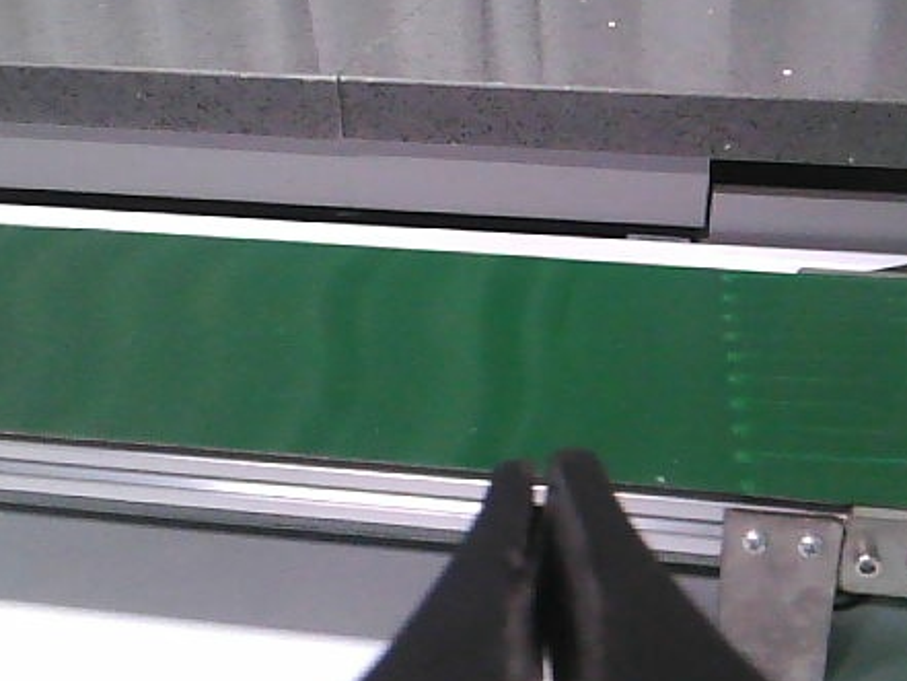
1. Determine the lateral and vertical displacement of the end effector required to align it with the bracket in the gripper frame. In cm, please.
Shift it 6.7 cm to the right and 11.6 cm down.
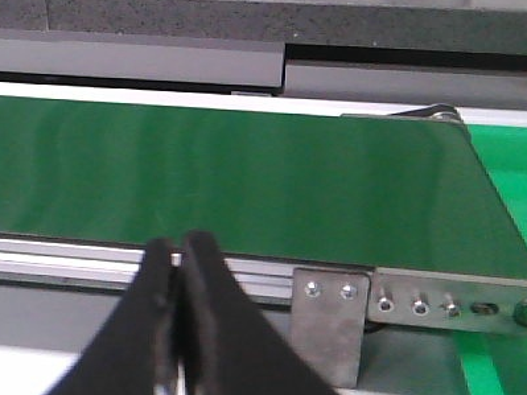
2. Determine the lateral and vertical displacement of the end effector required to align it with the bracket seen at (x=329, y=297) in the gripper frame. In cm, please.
Shift it 6.7 cm to the right and 11.6 cm down.
